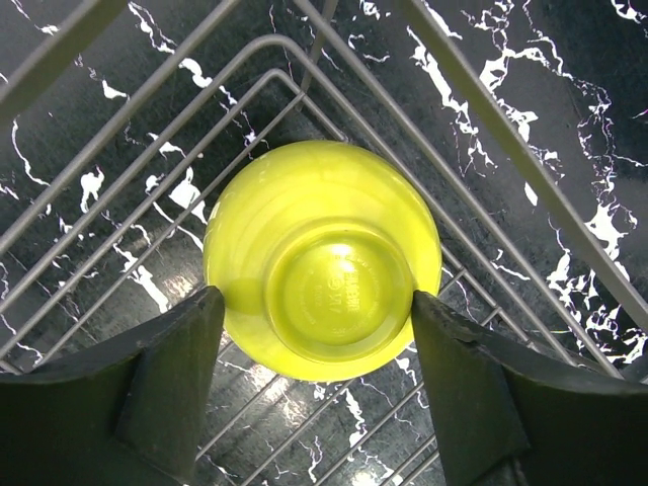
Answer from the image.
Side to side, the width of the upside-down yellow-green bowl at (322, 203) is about 8.4 centimeters.
